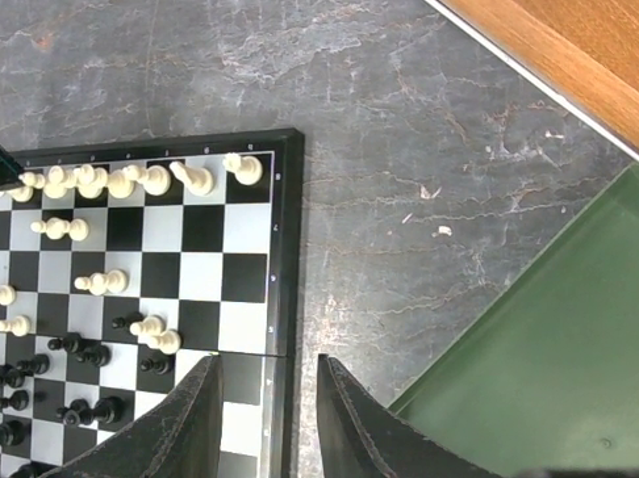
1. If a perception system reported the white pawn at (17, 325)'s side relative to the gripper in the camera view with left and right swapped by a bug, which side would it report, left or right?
right
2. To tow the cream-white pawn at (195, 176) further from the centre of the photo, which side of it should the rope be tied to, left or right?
left
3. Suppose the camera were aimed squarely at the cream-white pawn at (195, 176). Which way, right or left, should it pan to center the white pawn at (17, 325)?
left
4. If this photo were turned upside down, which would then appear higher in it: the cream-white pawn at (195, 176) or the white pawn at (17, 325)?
the white pawn
